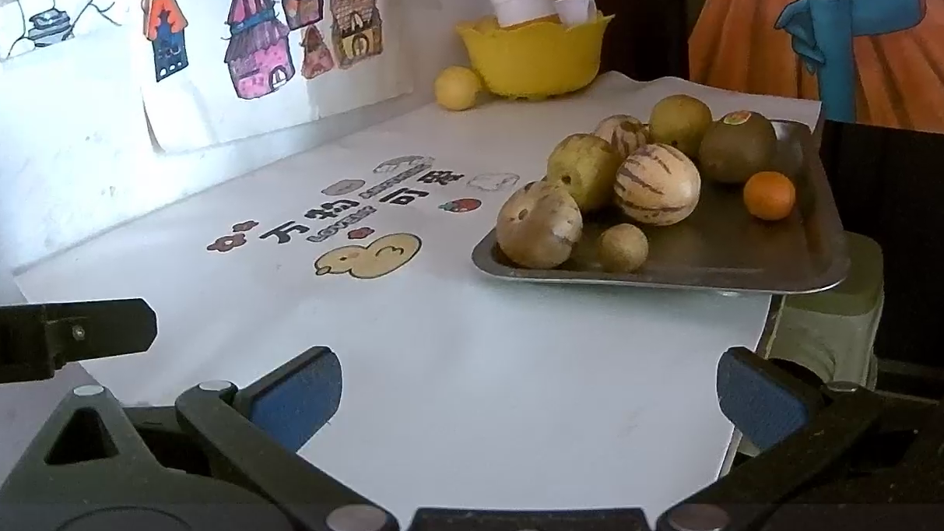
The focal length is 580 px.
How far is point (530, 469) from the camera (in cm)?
19.3
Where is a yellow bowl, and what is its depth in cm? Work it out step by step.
Pixel: (537, 60)
Opposite edges: (470, 59), (601, 55)
Span in the image = sqrt((601 - 470)**2 + (59 - 55)**2) = 131 px
Real span ~ 16.9 cm
Depth = focal length * real span / span in the image = 580 * 16.9 / 131 = 74.8 cm
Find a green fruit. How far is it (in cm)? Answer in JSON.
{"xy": [584, 165], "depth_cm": 36.9}
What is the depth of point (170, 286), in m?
0.33
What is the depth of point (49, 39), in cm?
34.1
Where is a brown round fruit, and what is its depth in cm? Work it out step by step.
Pixel: (658, 183)
Opposite edges: (617, 177), (699, 193)
Span in the image = sqrt((699 - 617)**2 + (193 - 177)**2) = 84 px
Real span ~ 5.1 cm
Depth = focal length * real span / span in the image = 580 * 5.1 / 84 = 35.2 cm
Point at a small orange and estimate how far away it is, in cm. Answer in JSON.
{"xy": [770, 193], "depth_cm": 33.7}
